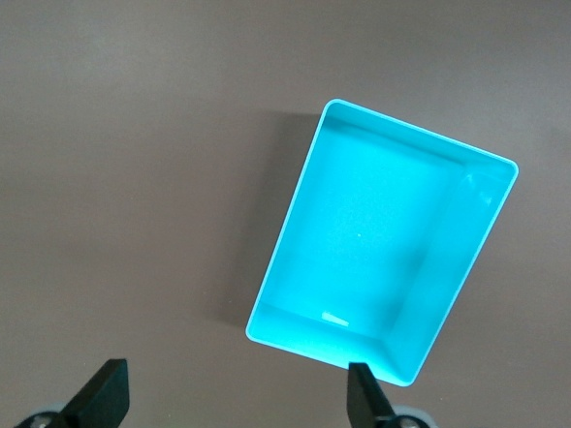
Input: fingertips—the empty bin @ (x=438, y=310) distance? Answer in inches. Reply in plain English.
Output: About 16.0 in from the empty bin @ (x=438, y=310).
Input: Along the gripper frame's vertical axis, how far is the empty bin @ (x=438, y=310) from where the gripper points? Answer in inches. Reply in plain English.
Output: It's 3.1 in down in the gripper's frame.
